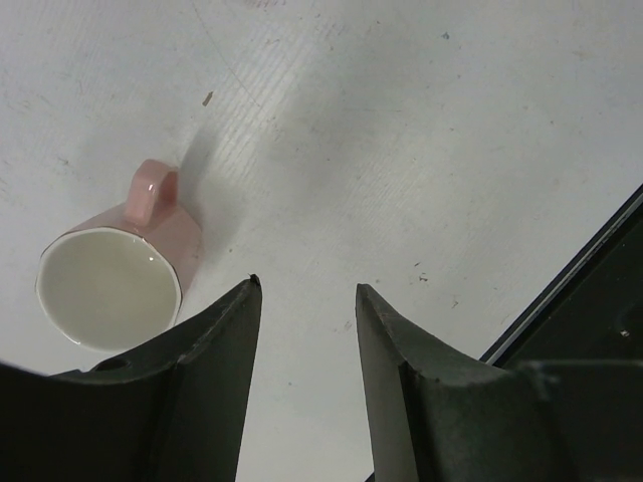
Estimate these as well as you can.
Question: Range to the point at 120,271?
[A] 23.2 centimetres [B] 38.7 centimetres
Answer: A

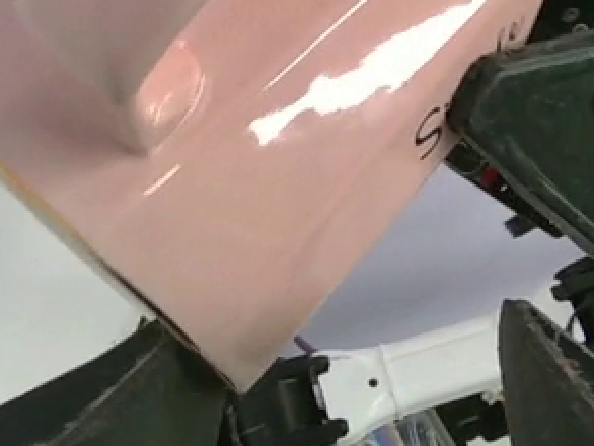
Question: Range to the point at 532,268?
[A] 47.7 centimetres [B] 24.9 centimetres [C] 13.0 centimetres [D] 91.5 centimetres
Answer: D

